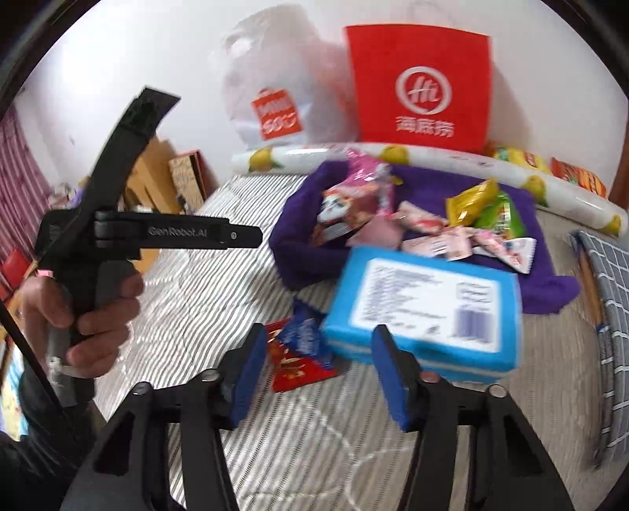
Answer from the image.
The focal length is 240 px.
depth at the spot at pixel (370,217): 27.4 centimeters
the white plastic bag near (275,83) ↔ the purple cloth near (299,252) distance: 30.4 centimeters
real distance the red packet near (293,370) to the blue box near (427,311): 12.4 centimeters
